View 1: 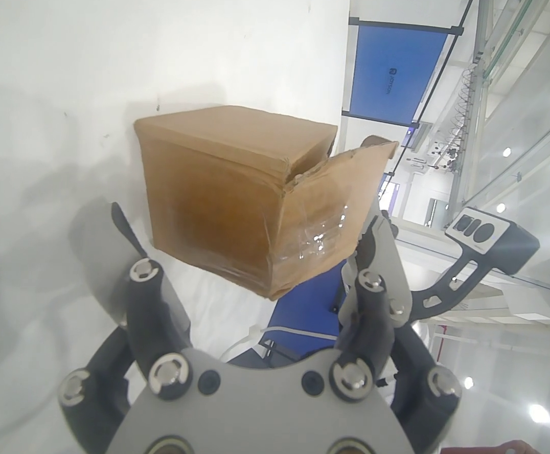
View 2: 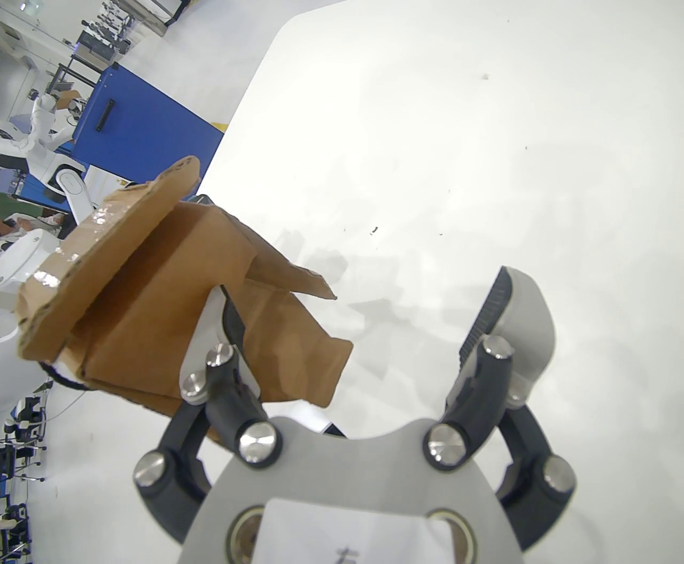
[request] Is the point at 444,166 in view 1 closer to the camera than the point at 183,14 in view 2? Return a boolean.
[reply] false
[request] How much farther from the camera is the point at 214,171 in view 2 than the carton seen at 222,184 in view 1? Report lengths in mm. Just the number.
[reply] 445
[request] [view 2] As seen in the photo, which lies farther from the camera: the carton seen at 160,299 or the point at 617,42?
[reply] point at 617,42
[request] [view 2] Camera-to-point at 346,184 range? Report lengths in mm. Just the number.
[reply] 340
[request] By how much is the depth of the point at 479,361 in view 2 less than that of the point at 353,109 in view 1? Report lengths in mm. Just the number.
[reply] 3647
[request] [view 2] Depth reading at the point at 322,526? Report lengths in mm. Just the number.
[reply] 45
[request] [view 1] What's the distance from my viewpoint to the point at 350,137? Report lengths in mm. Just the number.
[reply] 4326
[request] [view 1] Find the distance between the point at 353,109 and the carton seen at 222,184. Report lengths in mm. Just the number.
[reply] 4232
